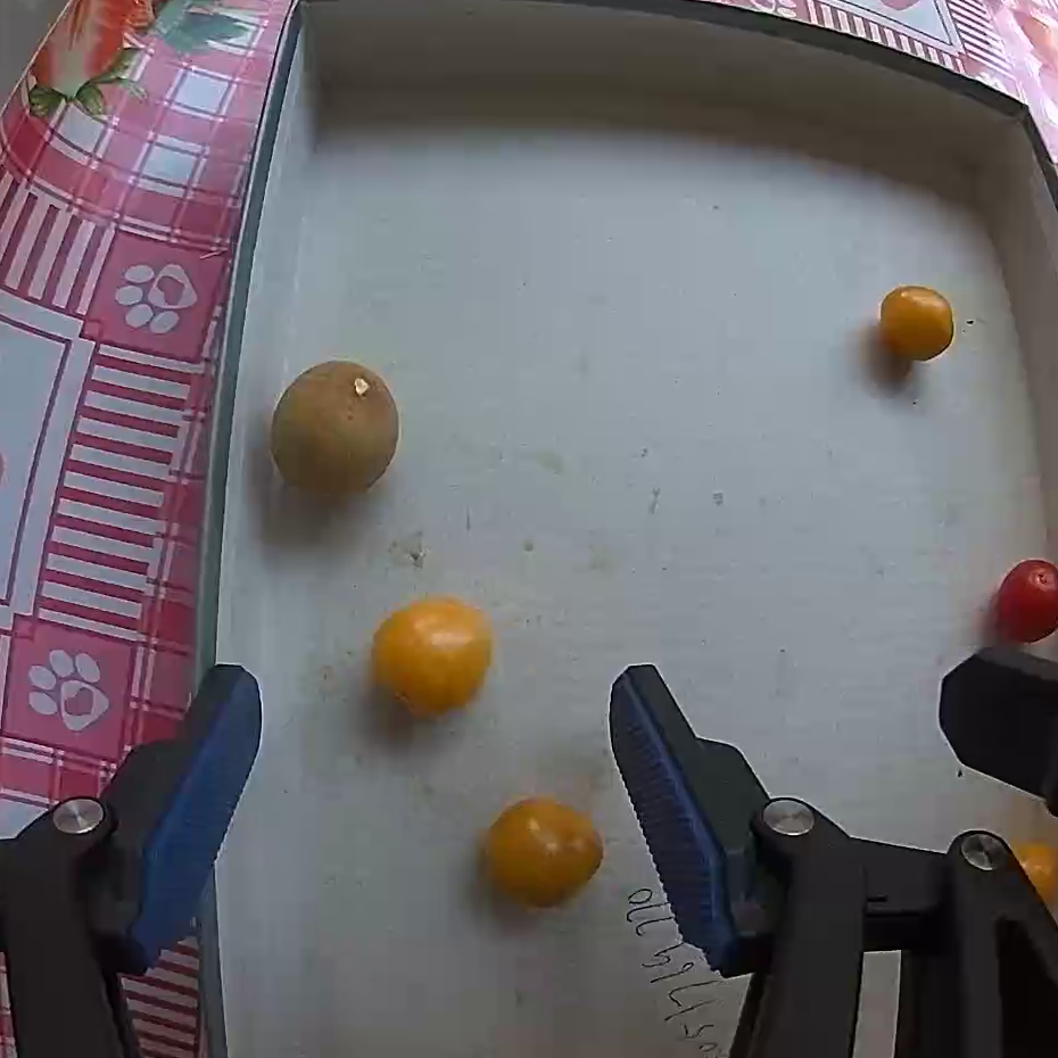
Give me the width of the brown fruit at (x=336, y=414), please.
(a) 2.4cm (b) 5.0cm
(a)
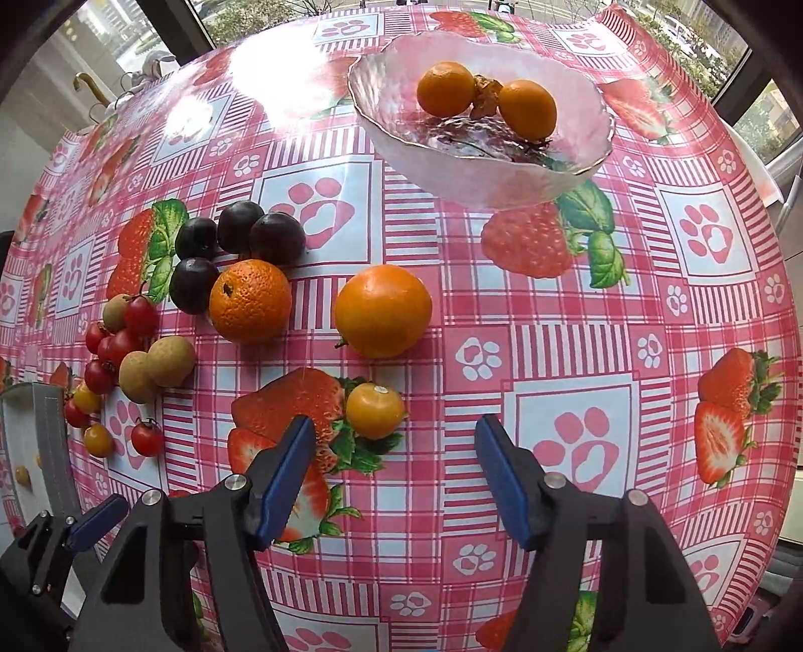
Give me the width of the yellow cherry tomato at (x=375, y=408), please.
2.2cm.
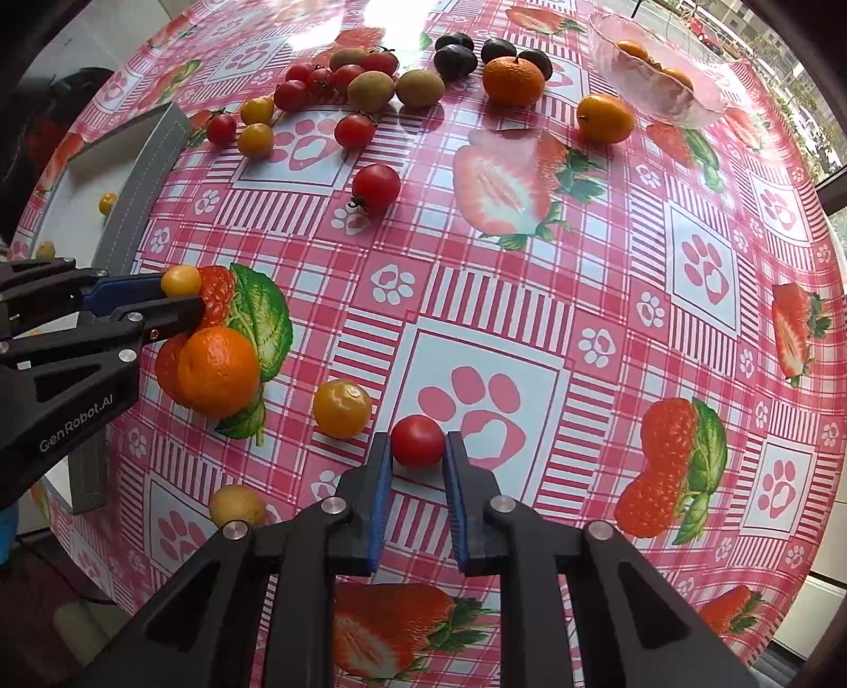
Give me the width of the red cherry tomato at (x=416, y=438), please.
2.0cm.
